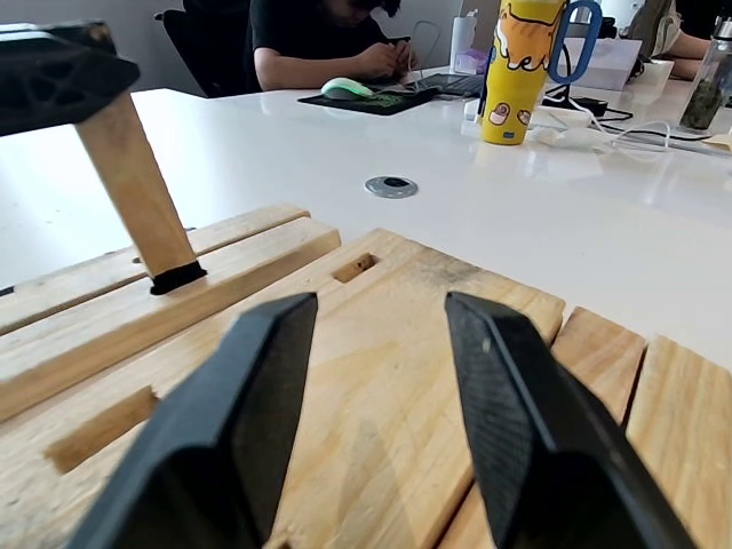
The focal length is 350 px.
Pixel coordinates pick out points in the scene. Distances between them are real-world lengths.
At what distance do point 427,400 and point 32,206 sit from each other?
39.6 centimetres

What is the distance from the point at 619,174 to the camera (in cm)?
43.0

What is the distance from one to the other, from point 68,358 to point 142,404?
0.046 meters

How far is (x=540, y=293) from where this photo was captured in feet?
0.629

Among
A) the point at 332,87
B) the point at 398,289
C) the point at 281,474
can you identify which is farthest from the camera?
the point at 332,87

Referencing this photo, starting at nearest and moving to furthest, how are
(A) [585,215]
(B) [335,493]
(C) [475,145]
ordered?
(B) [335,493] → (A) [585,215] → (C) [475,145]

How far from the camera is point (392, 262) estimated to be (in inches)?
8.50

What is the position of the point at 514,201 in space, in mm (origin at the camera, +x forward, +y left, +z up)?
(353, -145, 91)

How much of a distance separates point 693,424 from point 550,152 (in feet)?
1.519

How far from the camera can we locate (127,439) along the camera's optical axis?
4.77 inches

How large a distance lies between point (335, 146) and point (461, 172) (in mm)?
186

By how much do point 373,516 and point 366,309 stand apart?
96 mm

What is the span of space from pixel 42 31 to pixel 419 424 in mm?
199

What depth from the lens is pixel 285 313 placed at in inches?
3.14

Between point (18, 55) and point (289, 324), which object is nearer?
point (289, 324)

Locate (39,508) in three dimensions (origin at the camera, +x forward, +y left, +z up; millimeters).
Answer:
(102, 100, -65)

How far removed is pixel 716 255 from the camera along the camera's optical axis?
276 mm

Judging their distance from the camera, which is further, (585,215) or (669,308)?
(585,215)

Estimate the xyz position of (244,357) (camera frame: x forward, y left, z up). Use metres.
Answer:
(0.066, 0.024, -0.012)

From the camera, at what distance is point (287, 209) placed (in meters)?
0.273

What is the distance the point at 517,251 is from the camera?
0.273 m

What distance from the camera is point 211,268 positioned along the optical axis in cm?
20.4

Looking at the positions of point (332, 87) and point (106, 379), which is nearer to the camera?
point (106, 379)
